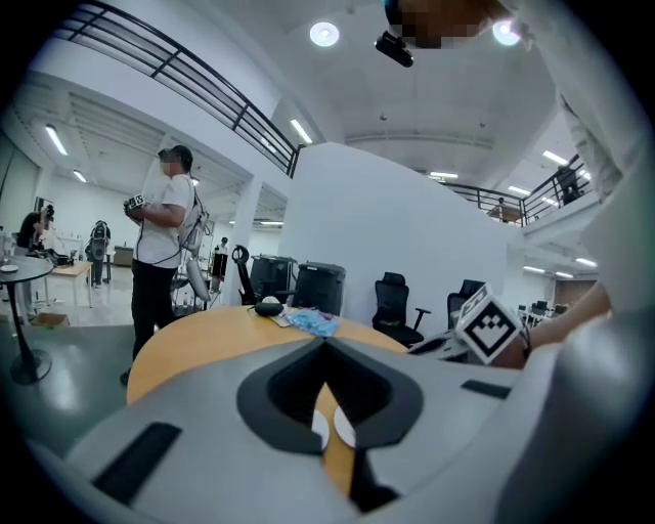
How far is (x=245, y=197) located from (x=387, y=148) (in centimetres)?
491.7

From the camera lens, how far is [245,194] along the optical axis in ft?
7.476

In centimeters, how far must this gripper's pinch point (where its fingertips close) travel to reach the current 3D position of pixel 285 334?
57.9

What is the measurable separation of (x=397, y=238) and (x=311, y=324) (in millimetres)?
2018

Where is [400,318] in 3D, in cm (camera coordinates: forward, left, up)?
(181.8, -95.2, -72.9)

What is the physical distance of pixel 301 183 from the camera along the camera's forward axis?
301.7 cm

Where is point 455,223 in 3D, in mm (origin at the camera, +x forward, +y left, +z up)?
(1930, -1980, 598)

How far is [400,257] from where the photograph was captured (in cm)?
216.4

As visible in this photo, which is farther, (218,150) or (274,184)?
(274,184)

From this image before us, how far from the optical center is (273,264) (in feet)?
6.843

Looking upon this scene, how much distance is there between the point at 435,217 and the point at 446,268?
0.799 m

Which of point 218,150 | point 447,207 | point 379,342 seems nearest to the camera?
point 379,342

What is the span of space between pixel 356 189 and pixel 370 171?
0.455 metres

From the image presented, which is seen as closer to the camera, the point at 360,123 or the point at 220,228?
the point at 360,123

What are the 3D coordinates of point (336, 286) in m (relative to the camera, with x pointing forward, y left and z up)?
(1.834, -0.111, -0.284)

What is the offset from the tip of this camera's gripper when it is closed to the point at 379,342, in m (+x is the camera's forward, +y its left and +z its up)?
(0.544, -0.236, -0.321)

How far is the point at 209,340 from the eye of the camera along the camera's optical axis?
41.2cm

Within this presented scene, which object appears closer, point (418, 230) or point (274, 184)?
point (418, 230)

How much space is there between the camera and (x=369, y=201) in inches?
95.49

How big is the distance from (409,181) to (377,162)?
71.2cm

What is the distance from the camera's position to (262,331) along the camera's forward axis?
58.6 centimetres

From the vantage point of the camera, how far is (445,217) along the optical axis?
1.994 meters

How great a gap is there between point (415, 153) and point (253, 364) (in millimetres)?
6235

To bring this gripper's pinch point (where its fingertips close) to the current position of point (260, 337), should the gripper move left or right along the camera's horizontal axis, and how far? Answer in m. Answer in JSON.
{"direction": "left", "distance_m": 0.263}

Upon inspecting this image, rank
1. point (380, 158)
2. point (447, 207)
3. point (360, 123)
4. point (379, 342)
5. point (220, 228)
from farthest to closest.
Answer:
point (220, 228) > point (360, 123) > point (380, 158) > point (447, 207) > point (379, 342)

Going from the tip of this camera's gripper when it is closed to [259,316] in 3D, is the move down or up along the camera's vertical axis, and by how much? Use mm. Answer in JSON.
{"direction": "down", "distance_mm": 221}

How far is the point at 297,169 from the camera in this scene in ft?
10.288
